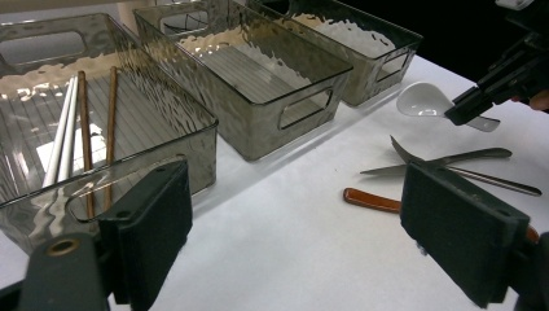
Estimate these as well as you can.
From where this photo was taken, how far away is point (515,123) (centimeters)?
43.5 cm
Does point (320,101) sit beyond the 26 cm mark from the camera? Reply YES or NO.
YES
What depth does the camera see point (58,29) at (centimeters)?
32.2 cm
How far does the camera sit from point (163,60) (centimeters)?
36.0 cm
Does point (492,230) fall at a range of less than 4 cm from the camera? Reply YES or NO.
NO
